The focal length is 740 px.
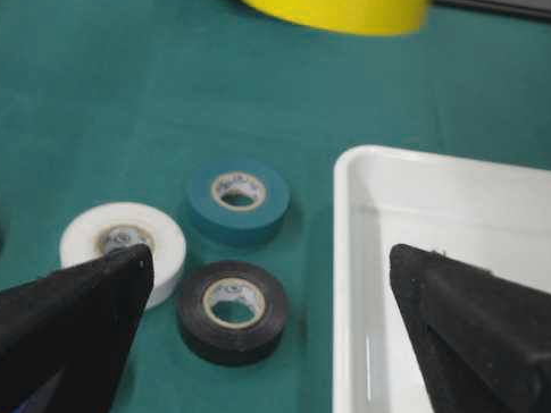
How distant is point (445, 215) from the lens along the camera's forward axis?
1.757ft

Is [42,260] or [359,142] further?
[359,142]

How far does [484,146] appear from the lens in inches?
23.59

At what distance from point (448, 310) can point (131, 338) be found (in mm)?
62

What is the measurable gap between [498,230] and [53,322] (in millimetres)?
474

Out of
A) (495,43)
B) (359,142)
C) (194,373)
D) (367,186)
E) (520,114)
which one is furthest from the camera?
(495,43)

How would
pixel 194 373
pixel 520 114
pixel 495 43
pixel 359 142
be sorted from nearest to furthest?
pixel 194 373, pixel 359 142, pixel 520 114, pixel 495 43

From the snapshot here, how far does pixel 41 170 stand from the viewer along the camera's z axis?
0.506 m

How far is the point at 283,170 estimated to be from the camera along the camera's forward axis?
540 mm

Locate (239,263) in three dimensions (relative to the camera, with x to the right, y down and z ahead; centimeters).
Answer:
(-2.2, 3.5, 44.8)

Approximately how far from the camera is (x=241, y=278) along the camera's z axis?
1.444 feet

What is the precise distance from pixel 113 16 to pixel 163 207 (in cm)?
23.7

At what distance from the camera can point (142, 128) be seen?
55.1 centimetres

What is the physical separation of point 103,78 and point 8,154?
0.360ft

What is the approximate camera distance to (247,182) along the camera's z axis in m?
0.503

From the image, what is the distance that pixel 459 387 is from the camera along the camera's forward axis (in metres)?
0.124

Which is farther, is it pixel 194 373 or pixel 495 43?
pixel 495 43

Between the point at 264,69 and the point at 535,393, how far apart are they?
56.1cm

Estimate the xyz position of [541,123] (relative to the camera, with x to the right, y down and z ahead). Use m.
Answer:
(0.230, -0.072, 0.637)

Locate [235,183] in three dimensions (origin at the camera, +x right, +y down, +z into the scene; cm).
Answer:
(-2.7, -1.6, 50.3)

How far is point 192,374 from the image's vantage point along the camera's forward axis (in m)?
0.410

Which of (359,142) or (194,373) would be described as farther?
(359,142)

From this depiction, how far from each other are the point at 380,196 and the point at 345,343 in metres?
0.156
